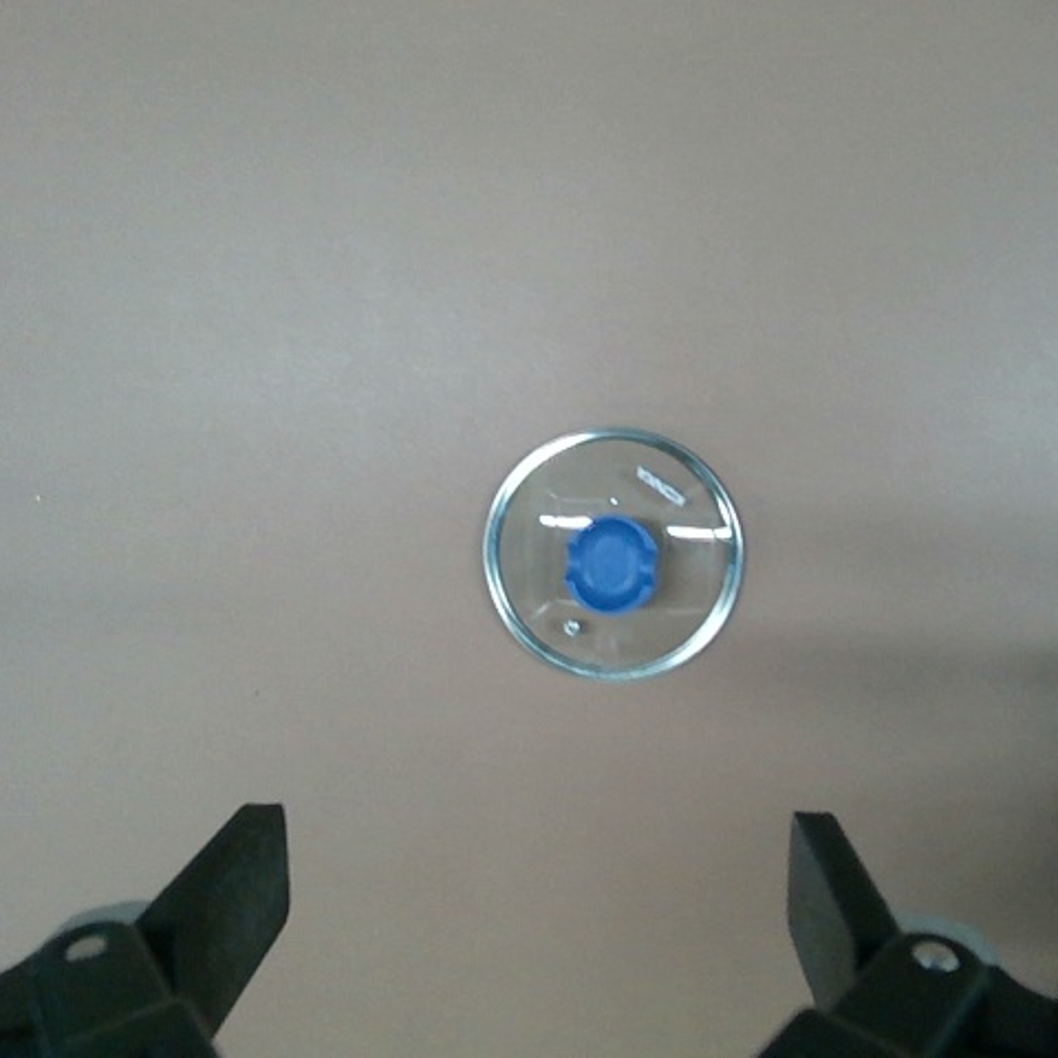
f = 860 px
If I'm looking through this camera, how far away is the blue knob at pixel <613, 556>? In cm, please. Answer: 51.9 cm
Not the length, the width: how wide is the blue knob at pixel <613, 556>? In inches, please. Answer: 2.1 in
